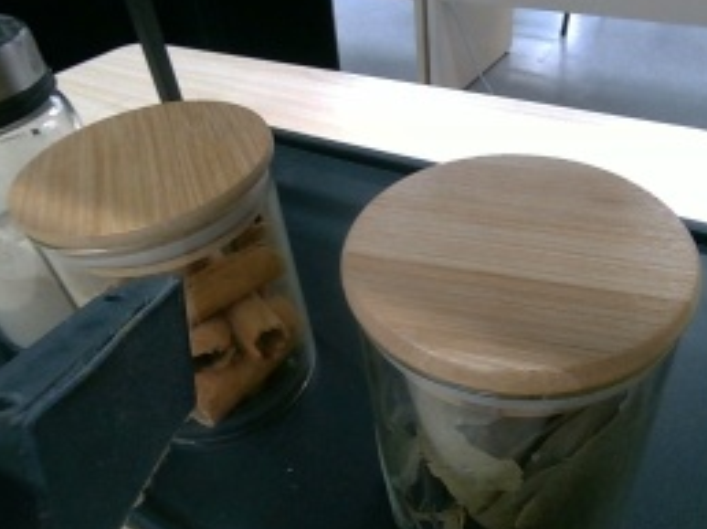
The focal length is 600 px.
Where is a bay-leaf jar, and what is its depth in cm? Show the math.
Pixel: (522, 264)
Edges: (368, 370), (664, 370)
Apparent size = 664 - 368 = 296 px
True size: about 5.1 cm
Distance from the camera = focal length * true size / apparent size = 600 * 5.1 / 296 = 10.3 cm
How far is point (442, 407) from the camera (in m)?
0.10
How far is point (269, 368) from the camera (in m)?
0.17
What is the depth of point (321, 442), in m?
0.18
